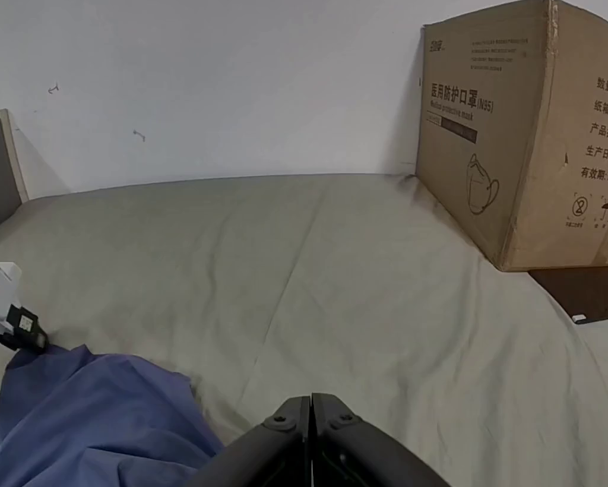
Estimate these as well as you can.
what's the gap in depth from the dark flat board at x=593, y=291 to the surface at x=152, y=114
Report lengths in centimeters. Answer: Approximately 50.6 cm
Depth check: is the surface at x=362, y=151 in front of the creased pale green sheet at x=365, y=287 from the camera's point of view? Answer: No
how far is it the creased pale green sheet at x=365, y=287 to the surface at x=454, y=0
Report lengths in centimeters. Answer: Approximately 96.4 cm
